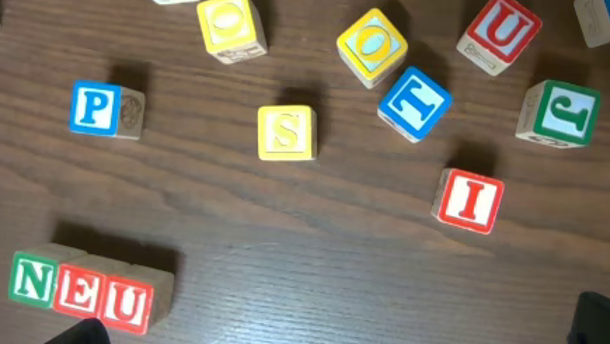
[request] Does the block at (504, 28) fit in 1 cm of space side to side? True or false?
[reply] false
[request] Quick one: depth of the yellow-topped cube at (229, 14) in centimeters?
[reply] 25.6 cm
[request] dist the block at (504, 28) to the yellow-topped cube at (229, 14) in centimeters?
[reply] 15.1 cm
